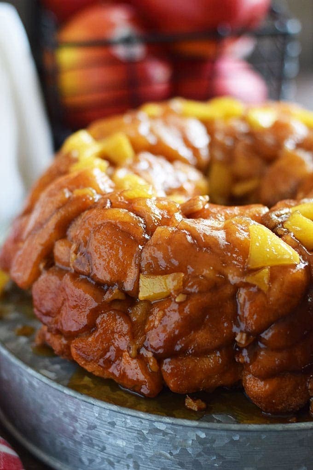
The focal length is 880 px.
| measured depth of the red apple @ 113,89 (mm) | 580 |
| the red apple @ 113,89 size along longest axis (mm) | 75 |
